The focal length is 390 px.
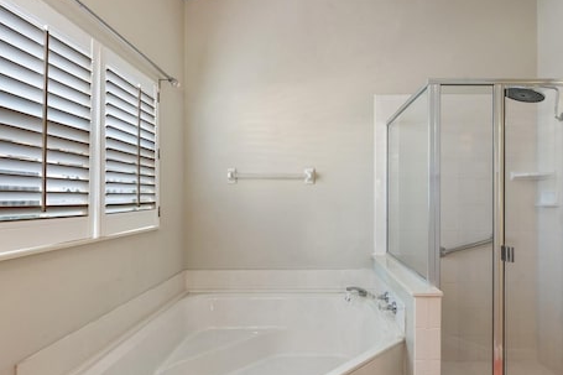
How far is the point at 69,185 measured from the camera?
163cm

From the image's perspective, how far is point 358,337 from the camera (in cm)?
243

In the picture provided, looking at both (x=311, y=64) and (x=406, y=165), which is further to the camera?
(x=311, y=64)

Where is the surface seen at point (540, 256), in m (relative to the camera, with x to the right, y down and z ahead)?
(1.38, 0.37, 1.95)

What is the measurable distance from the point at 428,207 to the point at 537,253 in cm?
67

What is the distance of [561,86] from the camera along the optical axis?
1863 mm

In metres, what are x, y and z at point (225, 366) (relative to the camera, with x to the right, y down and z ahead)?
(-0.33, 1.08, 2.36)

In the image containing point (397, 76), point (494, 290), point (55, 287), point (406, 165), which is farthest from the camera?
point (397, 76)

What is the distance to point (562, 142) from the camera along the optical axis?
199cm

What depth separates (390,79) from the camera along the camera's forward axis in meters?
2.78

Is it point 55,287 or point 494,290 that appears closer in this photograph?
point 55,287

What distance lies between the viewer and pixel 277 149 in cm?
285

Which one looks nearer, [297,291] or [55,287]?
[55,287]

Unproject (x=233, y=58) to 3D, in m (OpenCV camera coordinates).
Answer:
(-0.34, -0.93, 2.91)

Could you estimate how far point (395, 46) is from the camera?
9.14 feet

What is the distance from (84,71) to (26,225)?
0.70 m

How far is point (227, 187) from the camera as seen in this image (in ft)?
9.51

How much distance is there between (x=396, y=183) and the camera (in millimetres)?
2544

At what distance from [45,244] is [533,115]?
90.8 inches

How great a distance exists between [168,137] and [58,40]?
1.14 m

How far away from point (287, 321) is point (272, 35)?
6.68 feet

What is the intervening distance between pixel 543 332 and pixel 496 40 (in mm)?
1996

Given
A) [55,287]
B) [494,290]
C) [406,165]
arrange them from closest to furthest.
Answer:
1. [55,287]
2. [494,290]
3. [406,165]
